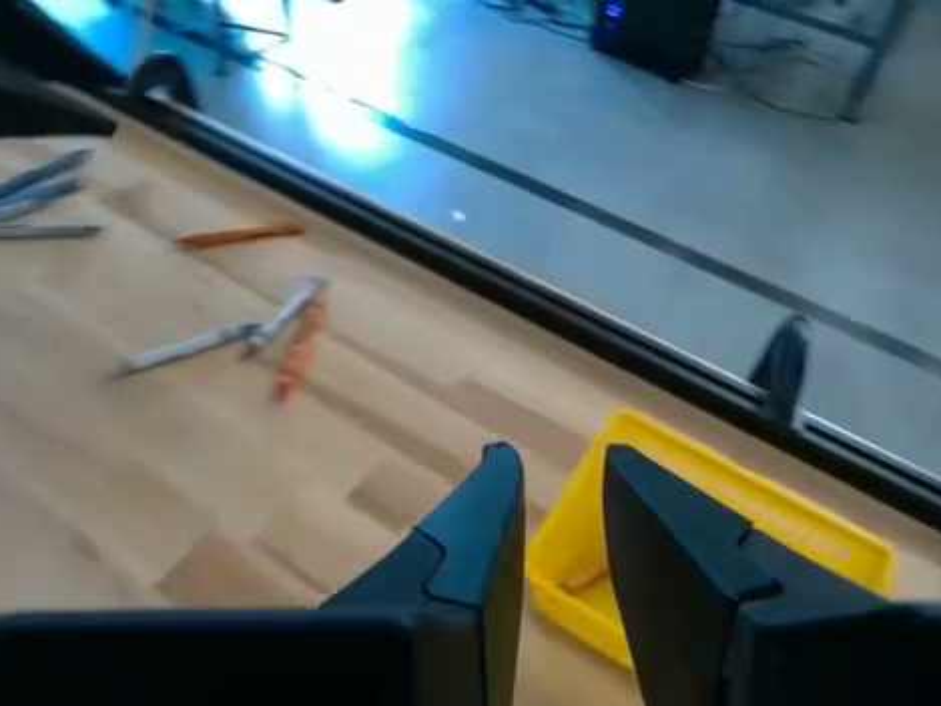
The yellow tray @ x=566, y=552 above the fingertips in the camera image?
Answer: No.
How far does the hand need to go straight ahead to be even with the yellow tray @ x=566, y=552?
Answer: Approximately 179 mm.
